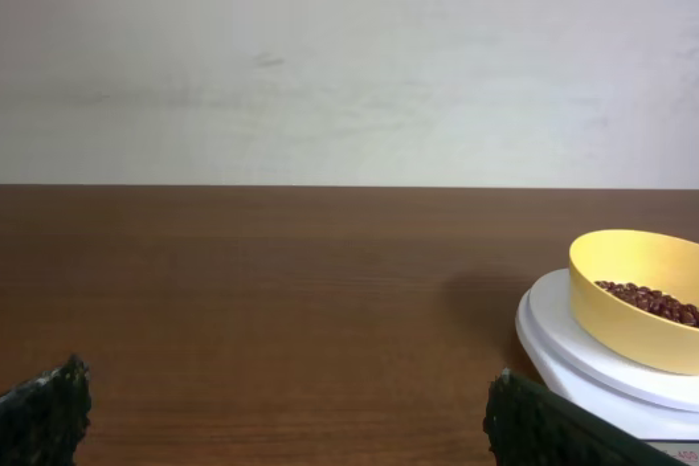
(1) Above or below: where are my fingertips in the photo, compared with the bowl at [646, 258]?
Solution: Below.
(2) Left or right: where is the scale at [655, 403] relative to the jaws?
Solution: Right.
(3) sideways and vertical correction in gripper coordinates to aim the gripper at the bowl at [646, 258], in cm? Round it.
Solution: Right by 27 cm; down by 9 cm.
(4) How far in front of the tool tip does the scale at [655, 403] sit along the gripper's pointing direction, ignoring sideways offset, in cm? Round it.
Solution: ~13 cm.
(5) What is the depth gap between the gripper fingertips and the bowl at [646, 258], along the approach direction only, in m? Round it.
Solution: ~0.22 m.
